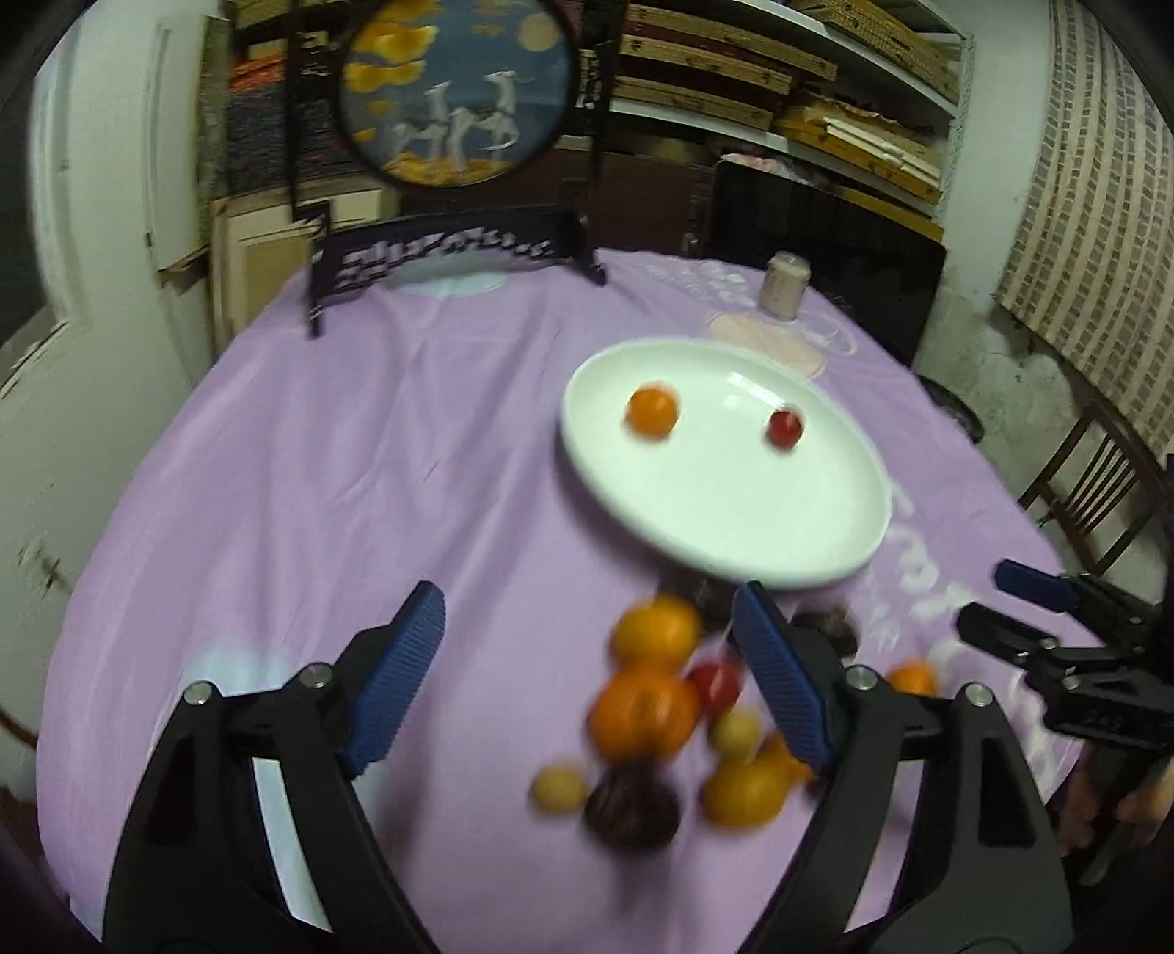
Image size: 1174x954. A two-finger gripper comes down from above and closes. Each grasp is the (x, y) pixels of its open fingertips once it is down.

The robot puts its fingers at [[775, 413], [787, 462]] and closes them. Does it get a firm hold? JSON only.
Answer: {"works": true}

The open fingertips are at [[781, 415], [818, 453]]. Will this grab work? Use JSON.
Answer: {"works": false, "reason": "slips"}

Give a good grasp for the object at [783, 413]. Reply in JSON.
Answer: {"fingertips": [[754, 422], [808, 451]]}

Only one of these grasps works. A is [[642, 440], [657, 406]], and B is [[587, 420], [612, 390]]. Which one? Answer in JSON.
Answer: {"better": "A", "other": "misses"}

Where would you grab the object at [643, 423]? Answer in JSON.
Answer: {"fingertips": [[614, 429], [684, 415]]}

